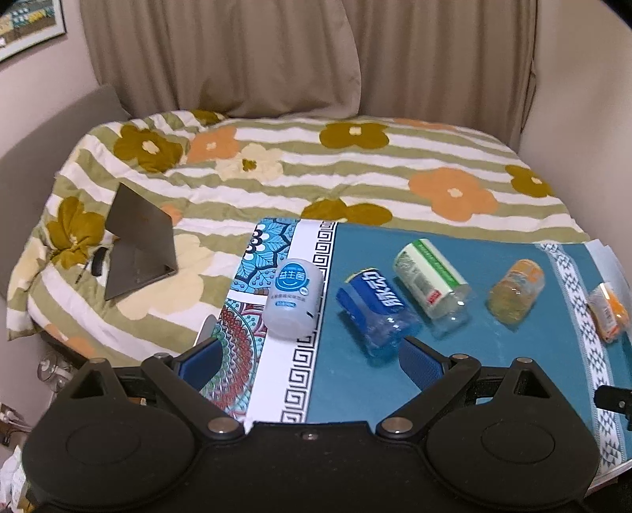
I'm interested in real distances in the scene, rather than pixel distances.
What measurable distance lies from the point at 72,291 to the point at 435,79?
5.490ft

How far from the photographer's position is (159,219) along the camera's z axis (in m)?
0.754

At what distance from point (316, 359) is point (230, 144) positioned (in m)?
1.014

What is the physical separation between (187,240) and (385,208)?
54.4cm

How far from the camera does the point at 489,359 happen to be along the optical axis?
30.1 cm

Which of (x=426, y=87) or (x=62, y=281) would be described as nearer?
(x=62, y=281)

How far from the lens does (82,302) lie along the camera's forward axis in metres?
0.626

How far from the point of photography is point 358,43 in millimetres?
1007

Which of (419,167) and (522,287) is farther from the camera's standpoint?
(419,167)

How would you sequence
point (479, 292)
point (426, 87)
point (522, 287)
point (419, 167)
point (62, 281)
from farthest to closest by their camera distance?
point (426, 87) > point (419, 167) > point (62, 281) > point (479, 292) > point (522, 287)

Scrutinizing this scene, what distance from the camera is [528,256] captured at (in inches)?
15.88

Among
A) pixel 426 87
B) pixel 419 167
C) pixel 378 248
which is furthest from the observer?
pixel 426 87

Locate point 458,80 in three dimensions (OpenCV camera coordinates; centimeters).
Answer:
(71.6, -93.6, 107.0)

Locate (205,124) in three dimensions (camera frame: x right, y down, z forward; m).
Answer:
(-0.520, -0.739, 1.259)

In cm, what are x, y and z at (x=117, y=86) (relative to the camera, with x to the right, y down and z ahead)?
(-103.9, -100.4, 108.2)

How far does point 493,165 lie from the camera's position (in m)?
0.916

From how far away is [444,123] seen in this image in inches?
49.46

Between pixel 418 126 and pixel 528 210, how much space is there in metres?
0.615

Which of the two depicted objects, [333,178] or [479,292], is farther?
[333,178]

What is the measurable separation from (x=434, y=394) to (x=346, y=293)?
0.245 meters

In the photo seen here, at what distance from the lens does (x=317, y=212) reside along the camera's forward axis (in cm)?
78.5

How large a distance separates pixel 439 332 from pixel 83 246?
3.201 feet

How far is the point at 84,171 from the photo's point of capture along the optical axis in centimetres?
77.9
